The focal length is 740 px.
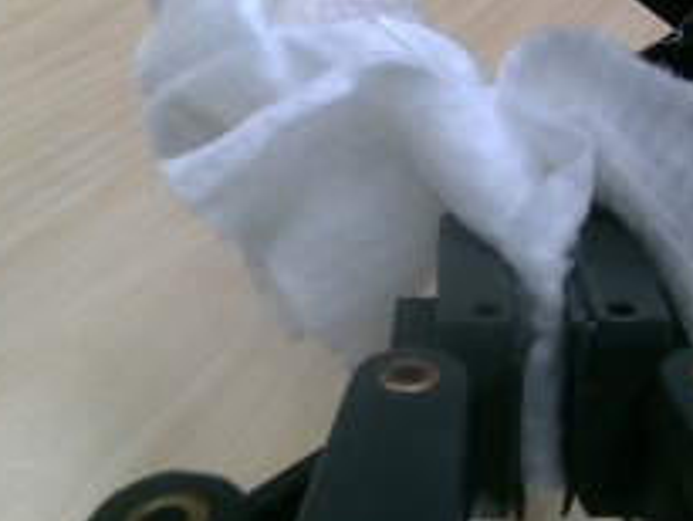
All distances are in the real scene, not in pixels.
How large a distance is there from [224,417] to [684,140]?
0.491 feet

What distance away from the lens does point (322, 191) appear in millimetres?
106

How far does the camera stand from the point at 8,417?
18.9 centimetres

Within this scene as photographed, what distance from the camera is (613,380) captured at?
7.4 cm

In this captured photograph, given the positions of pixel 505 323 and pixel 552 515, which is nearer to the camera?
pixel 505 323

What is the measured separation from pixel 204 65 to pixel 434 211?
0.039 meters

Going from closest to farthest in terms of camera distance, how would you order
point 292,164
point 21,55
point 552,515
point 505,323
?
1. point 505,323
2. point 292,164
3. point 552,515
4. point 21,55

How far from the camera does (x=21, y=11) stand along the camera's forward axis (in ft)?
0.832

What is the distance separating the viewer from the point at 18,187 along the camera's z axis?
220 millimetres

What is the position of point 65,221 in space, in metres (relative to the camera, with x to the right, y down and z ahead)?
(-0.077, -0.011, 0.219)

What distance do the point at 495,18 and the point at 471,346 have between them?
0.981 ft

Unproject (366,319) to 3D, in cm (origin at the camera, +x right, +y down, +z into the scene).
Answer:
(0.4, 0.9, 11.9)

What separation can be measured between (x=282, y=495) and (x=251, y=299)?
6.17 inches

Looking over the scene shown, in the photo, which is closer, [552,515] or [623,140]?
[623,140]

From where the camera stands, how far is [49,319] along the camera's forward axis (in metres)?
0.203

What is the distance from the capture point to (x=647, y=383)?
7.4 centimetres

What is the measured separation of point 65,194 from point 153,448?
7.9 centimetres

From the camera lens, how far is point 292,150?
0.101m

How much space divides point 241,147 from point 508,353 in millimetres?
47

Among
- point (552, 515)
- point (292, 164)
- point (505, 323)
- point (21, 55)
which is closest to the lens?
point (505, 323)

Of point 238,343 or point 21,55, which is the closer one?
point 238,343

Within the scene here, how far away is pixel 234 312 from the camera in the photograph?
0.220 meters

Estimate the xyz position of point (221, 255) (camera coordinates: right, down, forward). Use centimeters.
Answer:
(-3.6, -0.2, 22.8)
